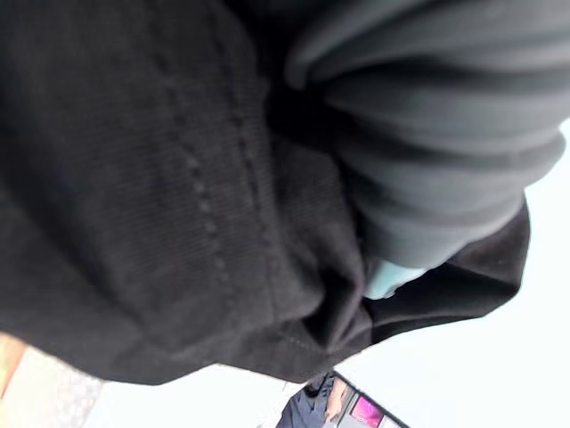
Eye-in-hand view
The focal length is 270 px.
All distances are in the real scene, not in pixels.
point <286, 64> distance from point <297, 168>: 2.3cm
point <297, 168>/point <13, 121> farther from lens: point <297, 168>
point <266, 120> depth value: 6.5cm
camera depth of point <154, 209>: 5.5cm
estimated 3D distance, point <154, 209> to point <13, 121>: 2.6cm
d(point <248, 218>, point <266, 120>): 2.4cm
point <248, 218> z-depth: 6.2cm
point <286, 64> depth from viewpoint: 6.1cm
